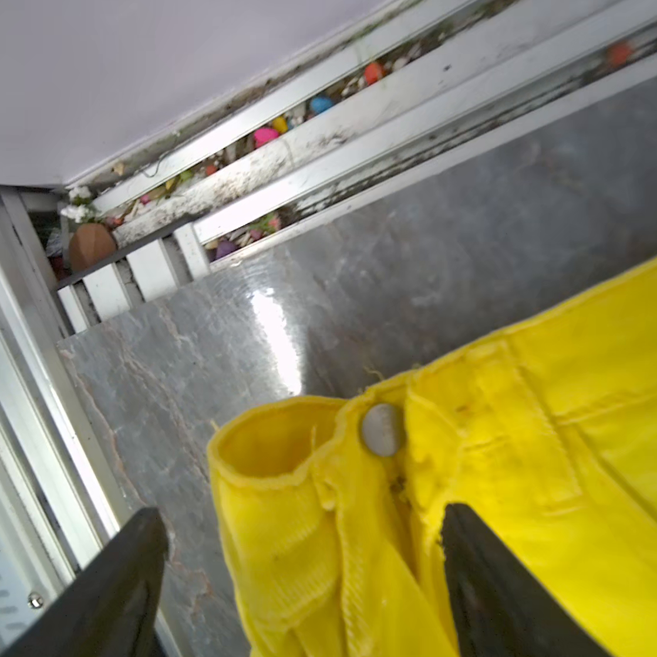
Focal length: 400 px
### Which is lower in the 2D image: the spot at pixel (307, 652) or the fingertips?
the spot at pixel (307, 652)

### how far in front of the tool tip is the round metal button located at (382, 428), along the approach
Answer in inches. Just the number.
1.5

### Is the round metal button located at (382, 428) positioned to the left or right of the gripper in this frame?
right

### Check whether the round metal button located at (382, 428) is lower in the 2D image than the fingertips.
no

